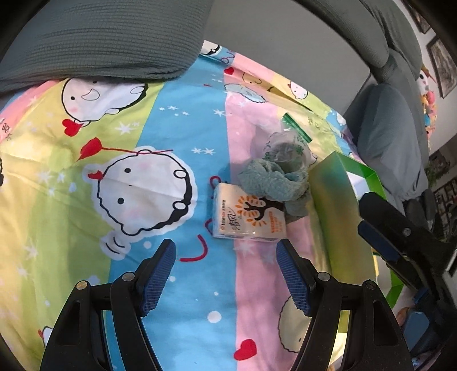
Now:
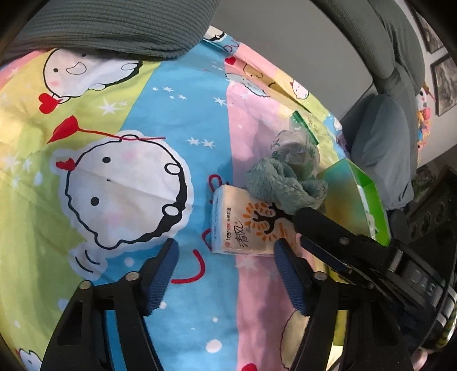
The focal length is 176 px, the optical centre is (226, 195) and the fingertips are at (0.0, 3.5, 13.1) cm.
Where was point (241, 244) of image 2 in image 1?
[234, 228]
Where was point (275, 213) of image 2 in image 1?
[265, 204]
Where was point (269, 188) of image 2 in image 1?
[258, 184]
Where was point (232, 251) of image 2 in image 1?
[228, 235]
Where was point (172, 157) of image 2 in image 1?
[179, 164]
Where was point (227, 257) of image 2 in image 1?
[226, 241]
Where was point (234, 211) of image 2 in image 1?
[228, 202]
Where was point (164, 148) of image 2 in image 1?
[173, 158]
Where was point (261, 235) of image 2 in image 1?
[252, 221]
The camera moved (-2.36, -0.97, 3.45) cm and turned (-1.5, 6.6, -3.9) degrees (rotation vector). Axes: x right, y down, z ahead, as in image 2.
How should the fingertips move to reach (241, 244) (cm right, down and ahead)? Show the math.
In image 1: (234, 228)
Lens distortion: small
Corrected for the turn = (234, 228) rotated by (1.5, -6.6, 3.9) degrees = (212, 223)
Disparity in x = 212 - 241 = -29 px
Pixels from centre = 212 - 226 = -14 px
Depth = (focal length · move right - pixels from centre · move ahead) / disparity = (176 · (-2.36) - (-14) · 3.45) / (-29) = (-415.36 - (-48.3)) / (-29) = -367.06 / (-29) = 12.7 cm
Right of the camera = (x - centre x) · depth / focal length = (241 - 226) · 12.7 / 176 = 1.1 cm
Down from the camera = (y - centre y) · depth / focal length = (244 - 195) · 12.7 / 176 = 3.5 cm
Offset = (right, down, depth) - fingertips = (1.1, 3.5, 12.7) - (0.0, 3.5, 13.1) = (1.1, 0.0, -0.4) cm
If I closed now, would that point be between the fingertips? yes
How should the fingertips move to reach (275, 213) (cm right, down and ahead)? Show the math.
In image 1: (265, 204)
Lens distortion: small
Corrected for the turn = (265, 204) rotated by (1.5, -6.6, 3.9) degrees = (244, 201)
Disparity in x = 244 - 275 = -31 px
Pixels from centre = 244 - 226 = 18 px
Depth = (focal length · move right - pixels from centre · move ahead) / disparity = (176 · (-2.36) - 18 · 3.45) / (-31) = (-415.36 - 62.1) / (-31) = -477.46 / (-31) = 15.4 cm
Right of the camera ≈ 4.5 cm
Down from the camera ≈ 1.7 cm
Offset = (right, down, depth) - fingertips = (4.5, 1.7, 15.4) - (0.0, 3.5, 13.1) = (4.5, -1.8, 2.3) cm
If I closed now, would that point be between the fingertips? no
